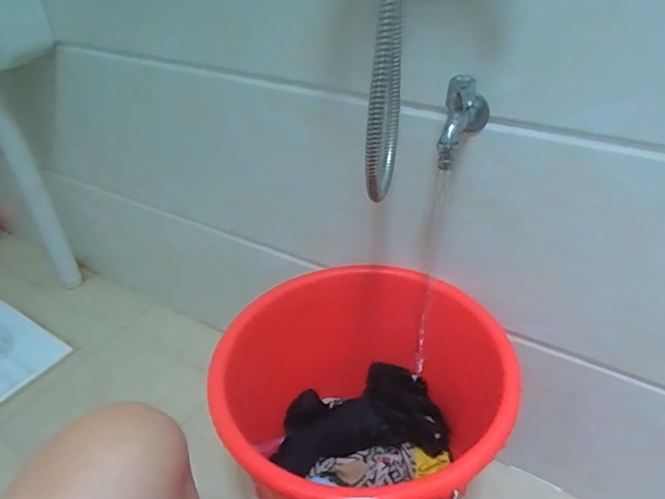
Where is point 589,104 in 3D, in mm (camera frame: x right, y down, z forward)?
(259, -145, 497)

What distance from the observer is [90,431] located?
36.4 centimetres

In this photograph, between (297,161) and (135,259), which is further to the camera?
(135,259)

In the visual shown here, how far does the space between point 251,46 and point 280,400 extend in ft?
2.262

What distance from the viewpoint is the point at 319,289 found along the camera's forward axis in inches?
27.53

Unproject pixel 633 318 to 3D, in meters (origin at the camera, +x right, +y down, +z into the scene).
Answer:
(0.353, 0.081, 0.580)

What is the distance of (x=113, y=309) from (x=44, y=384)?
0.825 ft

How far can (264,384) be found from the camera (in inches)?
29.00

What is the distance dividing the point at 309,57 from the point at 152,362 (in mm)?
716

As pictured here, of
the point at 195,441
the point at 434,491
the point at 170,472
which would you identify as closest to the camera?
the point at 170,472

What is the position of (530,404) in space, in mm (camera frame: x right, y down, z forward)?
(301, 235, 753)

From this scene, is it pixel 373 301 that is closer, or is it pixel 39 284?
pixel 373 301

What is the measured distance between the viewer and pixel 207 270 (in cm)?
146.8

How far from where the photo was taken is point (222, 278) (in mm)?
1494

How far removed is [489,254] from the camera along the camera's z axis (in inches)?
25.73

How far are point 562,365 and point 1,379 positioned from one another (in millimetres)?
1089

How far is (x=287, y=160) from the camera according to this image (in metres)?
1.218

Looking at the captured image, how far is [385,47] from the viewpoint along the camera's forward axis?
39.1 cm

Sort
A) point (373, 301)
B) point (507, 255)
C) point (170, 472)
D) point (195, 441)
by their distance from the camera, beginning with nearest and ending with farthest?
point (170, 472)
point (507, 255)
point (373, 301)
point (195, 441)

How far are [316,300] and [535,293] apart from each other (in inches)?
11.56

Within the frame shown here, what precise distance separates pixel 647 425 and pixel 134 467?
665 mm

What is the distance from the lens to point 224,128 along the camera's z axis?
3.324 feet
